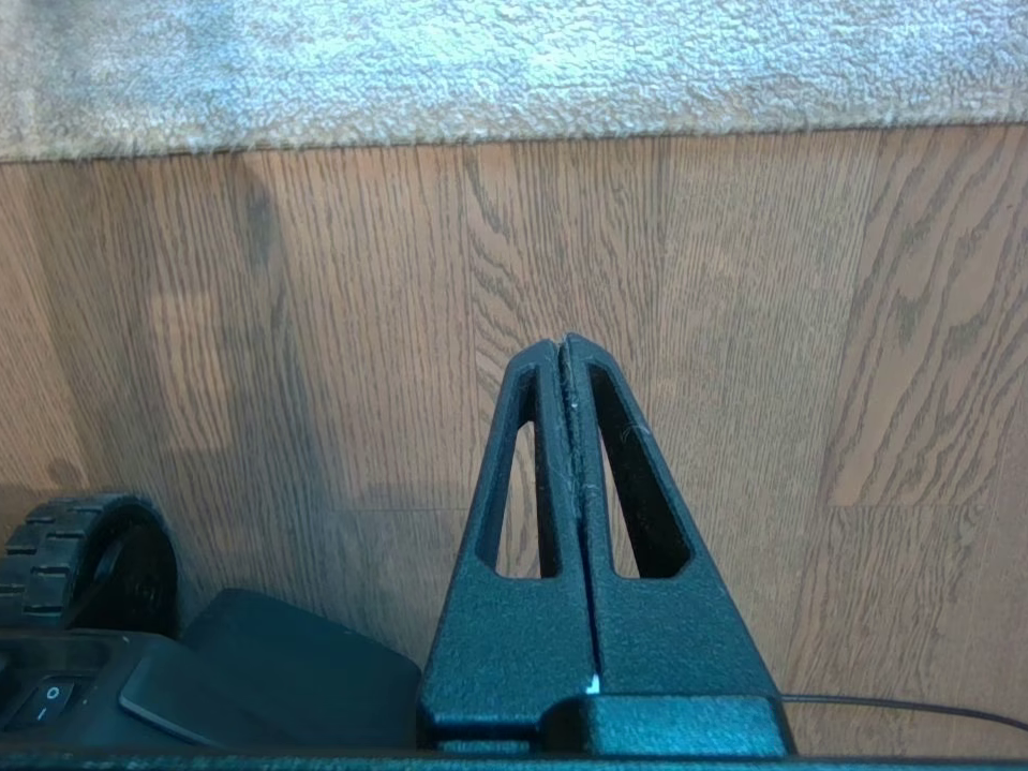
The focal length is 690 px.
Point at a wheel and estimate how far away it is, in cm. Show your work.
Position in the image: (85, 575)
Opposite edges: (1, 558), (174, 565)
Size in the image = √((174 − 1)² + (565 − 558)²) = 173 px
True size ≈ 11.7 cm
Distance from the camera = focal length × true size ÷ size in the image = 690 × 11.7 ÷ 173 = 46.7 cm
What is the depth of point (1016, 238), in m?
0.432
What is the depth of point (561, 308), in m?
0.463
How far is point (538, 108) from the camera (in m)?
0.407
